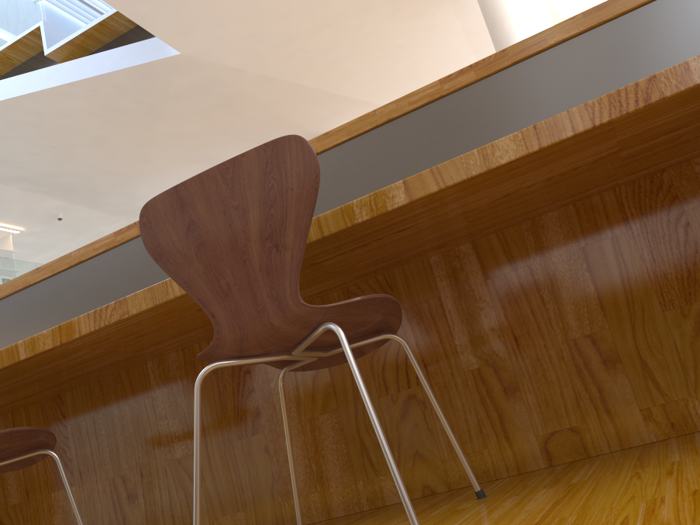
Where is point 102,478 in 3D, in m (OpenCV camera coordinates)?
(-0.75, 0.65, 2.10)

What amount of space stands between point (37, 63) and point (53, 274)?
530cm

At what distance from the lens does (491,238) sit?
66.6 inches

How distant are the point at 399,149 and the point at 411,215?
0.54 meters

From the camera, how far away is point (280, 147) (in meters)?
1.19

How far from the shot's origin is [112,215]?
36.8 ft

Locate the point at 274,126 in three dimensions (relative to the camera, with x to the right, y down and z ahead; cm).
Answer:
(-84, -150, 755)

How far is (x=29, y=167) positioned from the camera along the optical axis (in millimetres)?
8639

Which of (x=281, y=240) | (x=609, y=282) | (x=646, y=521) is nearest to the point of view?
(x=646, y=521)

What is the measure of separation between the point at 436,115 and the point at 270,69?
181 inches

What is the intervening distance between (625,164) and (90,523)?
71.3 inches

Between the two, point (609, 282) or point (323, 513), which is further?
point (323, 513)

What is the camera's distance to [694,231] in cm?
150

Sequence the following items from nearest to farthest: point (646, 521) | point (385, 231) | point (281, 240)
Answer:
point (646, 521) < point (281, 240) < point (385, 231)

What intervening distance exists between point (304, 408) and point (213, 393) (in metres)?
0.30

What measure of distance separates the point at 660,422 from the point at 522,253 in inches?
18.8

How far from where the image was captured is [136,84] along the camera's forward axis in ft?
20.5

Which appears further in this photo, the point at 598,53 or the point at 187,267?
the point at 598,53

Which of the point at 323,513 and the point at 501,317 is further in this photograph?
the point at 323,513

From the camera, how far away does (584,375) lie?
1.56 meters

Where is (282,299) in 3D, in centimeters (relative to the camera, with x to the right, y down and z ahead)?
(-12, 6, 118)

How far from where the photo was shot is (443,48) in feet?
20.5

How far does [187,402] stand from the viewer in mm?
2005
